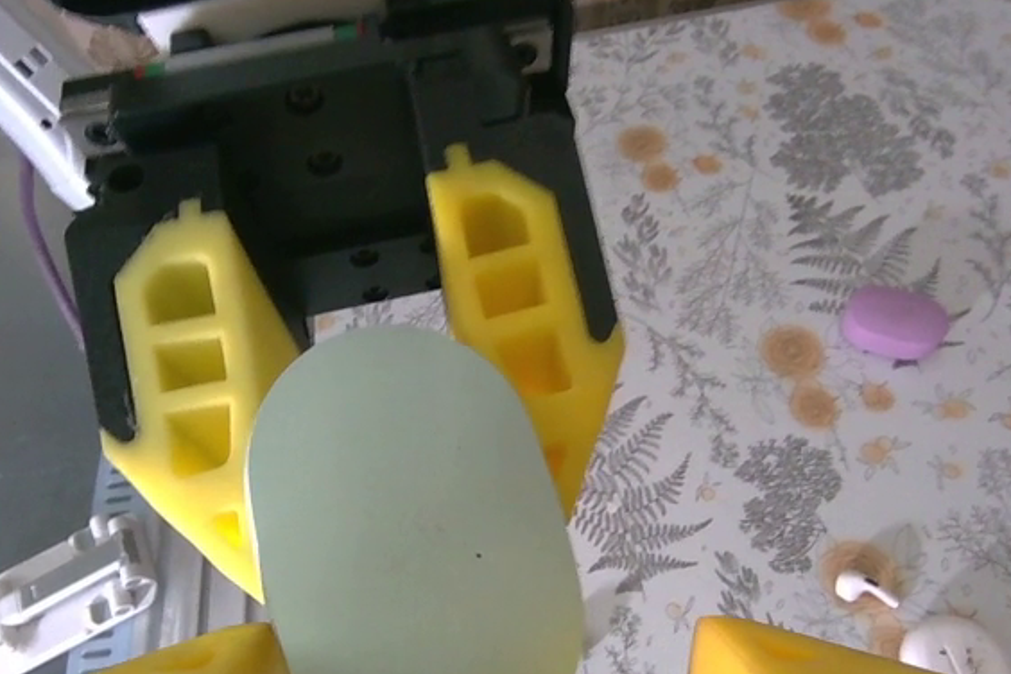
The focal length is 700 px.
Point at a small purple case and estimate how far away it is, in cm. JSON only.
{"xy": [897, 323], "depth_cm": 42.9}
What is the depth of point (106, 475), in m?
0.477
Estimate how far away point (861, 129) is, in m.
0.541
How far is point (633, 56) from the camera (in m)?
0.616
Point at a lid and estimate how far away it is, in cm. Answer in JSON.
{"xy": [413, 570], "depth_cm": 8.8}
